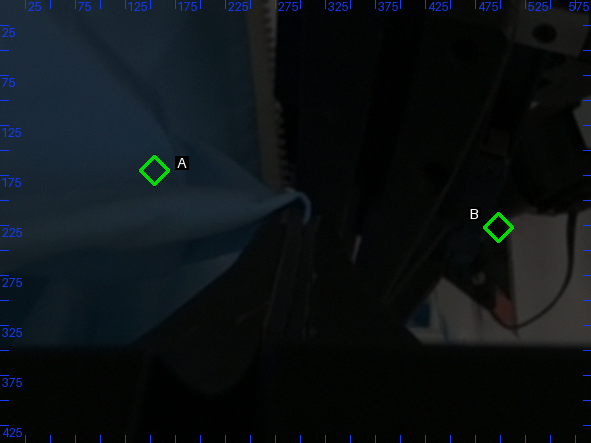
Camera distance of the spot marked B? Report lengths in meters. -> 0.683
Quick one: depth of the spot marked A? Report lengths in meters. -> 0.185
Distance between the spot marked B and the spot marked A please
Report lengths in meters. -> 0.547
